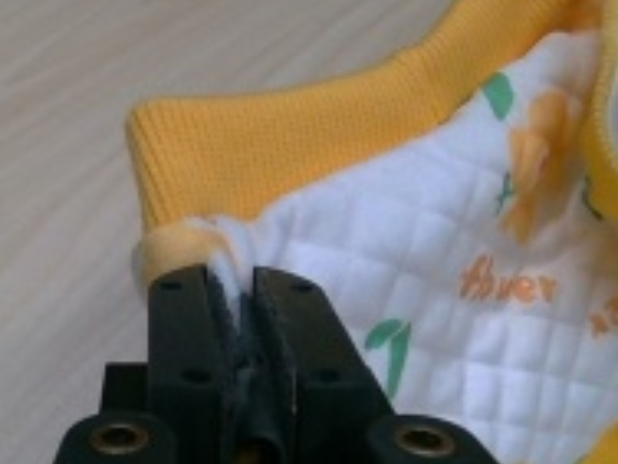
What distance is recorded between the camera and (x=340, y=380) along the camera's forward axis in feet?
0.26

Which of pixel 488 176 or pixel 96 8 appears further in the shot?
pixel 96 8

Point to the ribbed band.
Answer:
(363,103)

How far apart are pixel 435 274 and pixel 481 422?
3.7 centimetres

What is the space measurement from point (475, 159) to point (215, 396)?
0.07 m

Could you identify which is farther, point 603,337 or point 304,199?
point 603,337

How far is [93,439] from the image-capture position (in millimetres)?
66

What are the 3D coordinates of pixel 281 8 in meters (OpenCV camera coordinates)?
(-0.014, -0.097, 0.322)

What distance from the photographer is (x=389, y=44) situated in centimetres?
31.8

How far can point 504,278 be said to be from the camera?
0.14 meters

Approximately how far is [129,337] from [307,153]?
0.12 metres

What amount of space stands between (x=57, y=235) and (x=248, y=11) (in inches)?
5.56

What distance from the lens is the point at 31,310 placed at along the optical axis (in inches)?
8.23

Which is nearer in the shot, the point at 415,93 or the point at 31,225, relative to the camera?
the point at 415,93

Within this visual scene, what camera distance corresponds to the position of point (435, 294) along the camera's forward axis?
0.13m

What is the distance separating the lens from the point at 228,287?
10.1 cm

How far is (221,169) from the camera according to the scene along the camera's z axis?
0.369 ft

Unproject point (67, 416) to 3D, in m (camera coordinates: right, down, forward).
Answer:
(-0.068, 0.052, 0.191)
